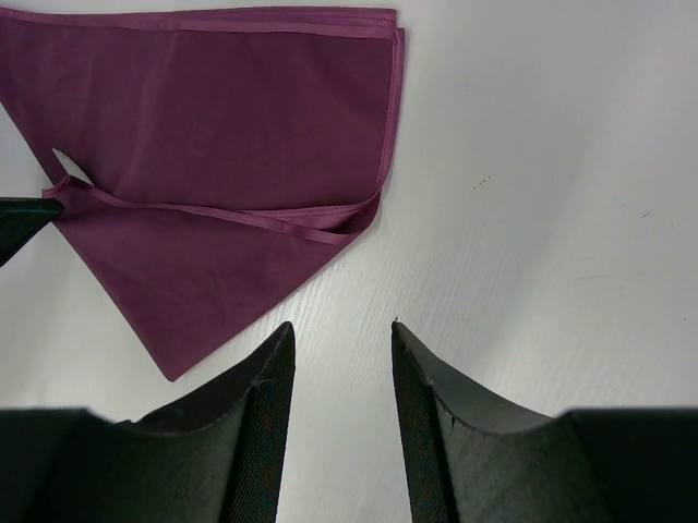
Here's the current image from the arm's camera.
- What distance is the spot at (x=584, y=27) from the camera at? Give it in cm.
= 27.4
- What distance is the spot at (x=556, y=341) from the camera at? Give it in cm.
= 30.3
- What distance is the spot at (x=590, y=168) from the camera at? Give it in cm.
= 28.3
